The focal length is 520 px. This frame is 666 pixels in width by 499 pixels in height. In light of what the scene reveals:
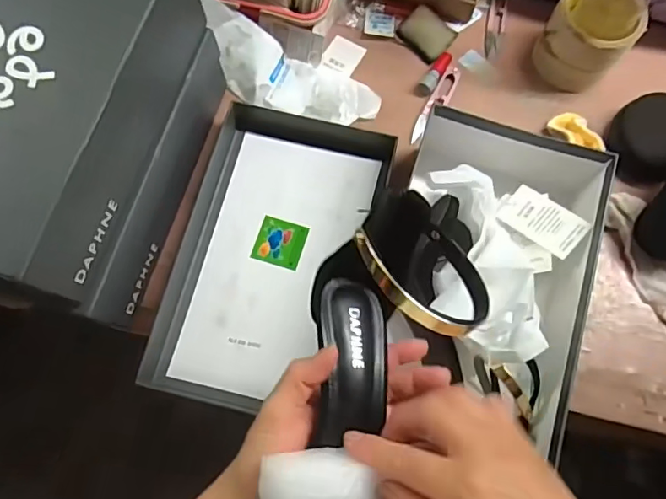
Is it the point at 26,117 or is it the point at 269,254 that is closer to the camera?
the point at 26,117

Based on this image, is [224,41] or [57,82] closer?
[57,82]

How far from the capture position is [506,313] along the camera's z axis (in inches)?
16.52

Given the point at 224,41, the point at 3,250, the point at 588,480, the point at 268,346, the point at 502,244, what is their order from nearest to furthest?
1. the point at 3,250
2. the point at 502,244
3. the point at 268,346
4. the point at 224,41
5. the point at 588,480

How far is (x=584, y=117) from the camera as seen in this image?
57.6 cm

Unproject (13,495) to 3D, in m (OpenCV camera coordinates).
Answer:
(-0.786, 0.605, 1.289)

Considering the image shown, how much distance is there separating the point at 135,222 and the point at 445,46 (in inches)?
15.36

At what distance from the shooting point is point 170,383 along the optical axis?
1.667ft

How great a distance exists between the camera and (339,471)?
0.29m

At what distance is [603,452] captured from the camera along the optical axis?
1156 mm

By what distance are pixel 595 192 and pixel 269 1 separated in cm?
38.5

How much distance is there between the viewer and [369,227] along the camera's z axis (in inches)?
11.92

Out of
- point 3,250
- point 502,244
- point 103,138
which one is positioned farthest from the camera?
point 502,244

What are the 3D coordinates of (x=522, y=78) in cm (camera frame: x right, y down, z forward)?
(21.7, -19.6, 60.1)

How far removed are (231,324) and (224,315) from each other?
12 mm

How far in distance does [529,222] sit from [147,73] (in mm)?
369

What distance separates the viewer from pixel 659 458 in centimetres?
107.5

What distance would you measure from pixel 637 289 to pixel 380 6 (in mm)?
423

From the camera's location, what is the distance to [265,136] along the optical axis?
57.7cm

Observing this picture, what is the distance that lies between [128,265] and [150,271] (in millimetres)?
47

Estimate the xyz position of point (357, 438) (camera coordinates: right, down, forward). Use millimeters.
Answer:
(14, 112, 309)

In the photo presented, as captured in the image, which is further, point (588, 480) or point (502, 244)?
point (588, 480)

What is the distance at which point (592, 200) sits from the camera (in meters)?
0.50
